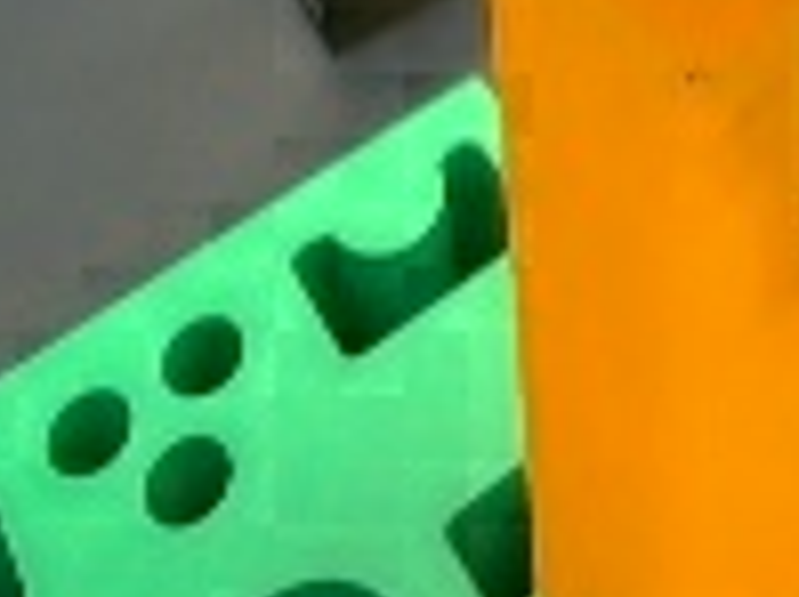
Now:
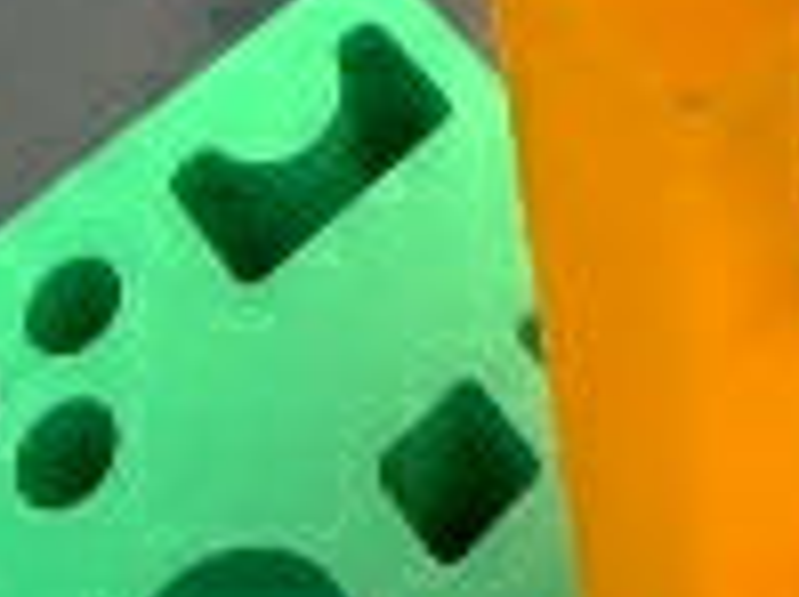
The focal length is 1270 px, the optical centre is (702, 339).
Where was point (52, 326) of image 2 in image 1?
[184, 372]
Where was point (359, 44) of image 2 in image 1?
[460, 160]
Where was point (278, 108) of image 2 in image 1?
[389, 208]
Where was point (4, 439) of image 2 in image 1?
[136, 462]
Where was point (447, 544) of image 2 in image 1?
out of view
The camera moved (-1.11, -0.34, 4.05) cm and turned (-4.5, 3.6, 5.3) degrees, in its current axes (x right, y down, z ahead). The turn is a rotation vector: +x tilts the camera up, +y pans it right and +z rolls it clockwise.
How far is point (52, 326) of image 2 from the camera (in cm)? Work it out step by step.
Match in image 1: (184, 372)
Lens distortion: small
Corrected for the turn = (184, 372) rotated by (4.5, -3.6, -5.3) degrees = (89, 325)
Parallax in x = 89 - 52 = 37 px
Pixels from centre = 89 - 702 = -613 px
Depth = (focal length · move right - pixels from centre · move ahead) / parallax = (1270 · (-1.11) - (-613) · 4.05) / 37 = (-1409.7 - (-2482.65)) / 37 = 1072.95 / 37 = 29.0 cm
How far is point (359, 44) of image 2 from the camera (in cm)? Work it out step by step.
Match in image 1: (460, 160)
Lens distortion: small, but non-square pixels can throw off triangulation
Estimated depth ≈ 33.3 cm
